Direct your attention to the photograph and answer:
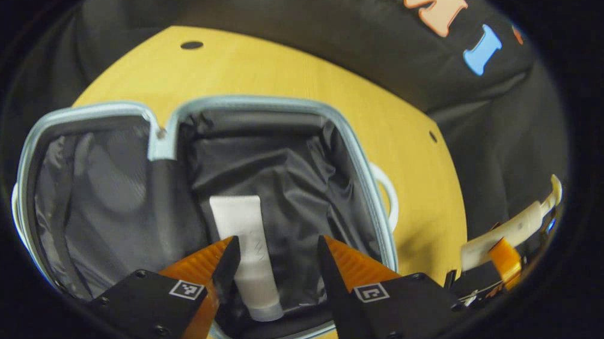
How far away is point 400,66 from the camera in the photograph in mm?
466

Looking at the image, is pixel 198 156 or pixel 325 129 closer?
pixel 198 156

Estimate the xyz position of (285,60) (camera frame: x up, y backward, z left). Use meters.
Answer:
(0.310, -0.411, 0.034)

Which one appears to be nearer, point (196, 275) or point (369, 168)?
point (196, 275)

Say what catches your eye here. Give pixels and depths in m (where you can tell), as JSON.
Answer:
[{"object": "white tube", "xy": [250, 255]}, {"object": "yellow worktop", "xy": [319, 87], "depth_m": 0.411}, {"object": "open suitcase", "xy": [199, 117], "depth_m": 0.188}]

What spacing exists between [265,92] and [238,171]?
0.639 ft

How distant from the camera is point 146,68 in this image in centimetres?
22.8

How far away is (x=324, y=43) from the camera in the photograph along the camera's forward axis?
0.420 m

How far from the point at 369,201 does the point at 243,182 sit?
0.159 metres

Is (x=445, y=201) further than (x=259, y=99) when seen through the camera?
Yes

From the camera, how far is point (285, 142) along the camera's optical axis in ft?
0.881

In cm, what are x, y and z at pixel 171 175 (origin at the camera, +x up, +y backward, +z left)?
(-0.7, -14.3, 11.6)

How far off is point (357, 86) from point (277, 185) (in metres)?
0.445

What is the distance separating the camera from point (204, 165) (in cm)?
20.5

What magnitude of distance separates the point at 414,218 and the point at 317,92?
15.71 inches

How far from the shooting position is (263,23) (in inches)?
13.83

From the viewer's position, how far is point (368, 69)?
0.500 m

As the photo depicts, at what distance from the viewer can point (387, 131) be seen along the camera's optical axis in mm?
462
